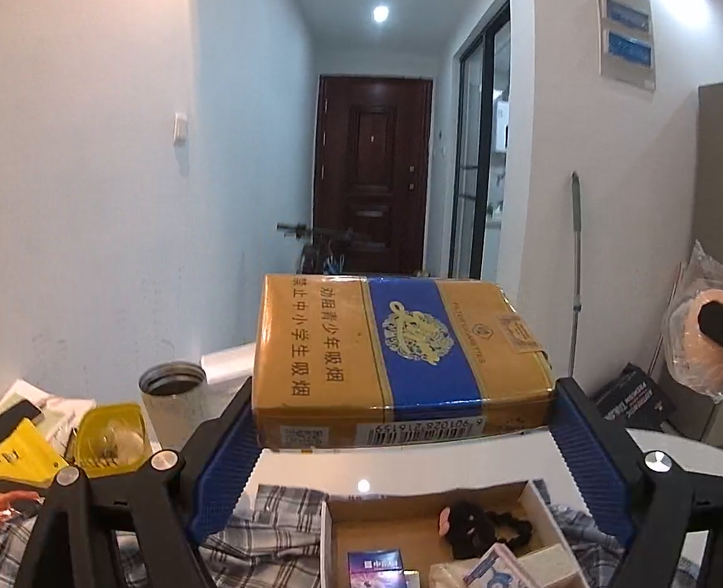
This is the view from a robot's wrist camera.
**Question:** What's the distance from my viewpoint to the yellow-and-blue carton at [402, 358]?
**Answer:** 10.2 centimeters

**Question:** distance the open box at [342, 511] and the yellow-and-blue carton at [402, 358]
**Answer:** 35.9 centimeters

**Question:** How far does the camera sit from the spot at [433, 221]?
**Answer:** 372.0 centimeters

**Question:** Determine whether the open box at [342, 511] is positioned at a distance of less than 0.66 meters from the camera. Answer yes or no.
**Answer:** Yes

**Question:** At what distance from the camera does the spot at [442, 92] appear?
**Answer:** 326.3 centimeters

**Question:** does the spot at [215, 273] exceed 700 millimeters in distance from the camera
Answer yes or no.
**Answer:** Yes

